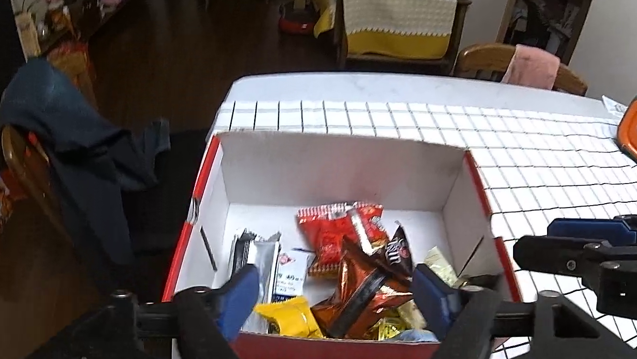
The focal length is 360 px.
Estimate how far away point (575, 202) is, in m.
0.495
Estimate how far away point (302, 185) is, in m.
0.416
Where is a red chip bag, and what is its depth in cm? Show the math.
Position in the image: (325, 225)
Endpoints: (309, 243), (383, 229)
Apparent span = sqrt((383 - 309)^2 + (243 - 229)^2) = 75 px
Actual span: about 8.1 cm
Distance from the camera = focal length * actual span / apparent span = 360 * 8.1 / 75 = 38.9 cm
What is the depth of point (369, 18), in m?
1.912
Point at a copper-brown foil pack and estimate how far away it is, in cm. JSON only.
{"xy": [370, 288], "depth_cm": 29.3}
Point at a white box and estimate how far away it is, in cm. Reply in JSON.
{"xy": [256, 180], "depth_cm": 40.9}
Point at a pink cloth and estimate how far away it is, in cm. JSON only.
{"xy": [532, 65], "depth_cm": 87.4}
